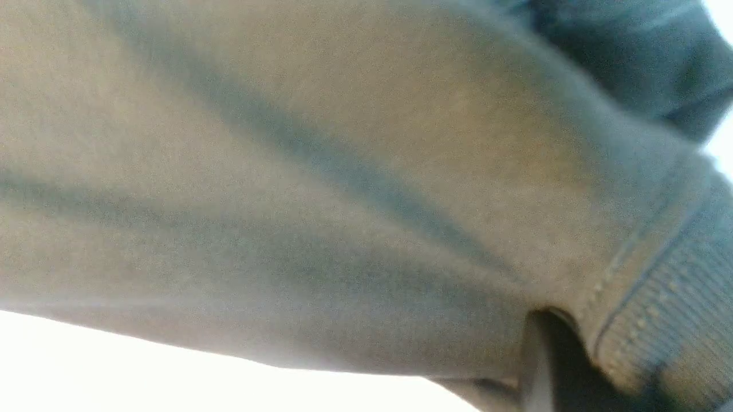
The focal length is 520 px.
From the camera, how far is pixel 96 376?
22.0 cm

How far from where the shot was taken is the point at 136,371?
214 millimetres

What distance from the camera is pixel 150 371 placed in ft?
0.70

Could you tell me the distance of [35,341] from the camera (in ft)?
0.72

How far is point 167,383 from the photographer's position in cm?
21.3

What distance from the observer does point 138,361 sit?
0.21 meters

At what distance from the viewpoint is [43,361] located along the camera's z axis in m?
0.22
